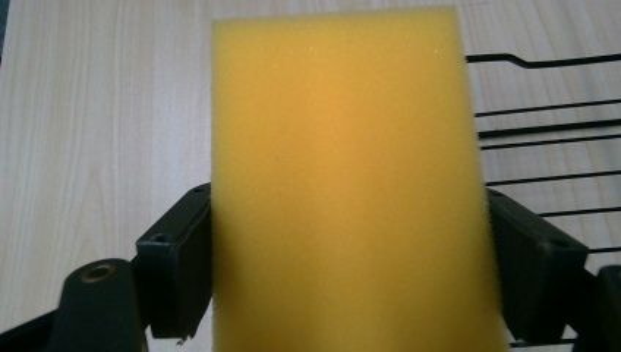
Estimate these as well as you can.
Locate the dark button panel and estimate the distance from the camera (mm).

I don't see the dark button panel anywhere in the frame.

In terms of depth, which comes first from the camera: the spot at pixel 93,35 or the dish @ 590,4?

I don't see the dish anywhere in the frame.

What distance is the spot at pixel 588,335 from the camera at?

60 mm

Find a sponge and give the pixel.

344,176

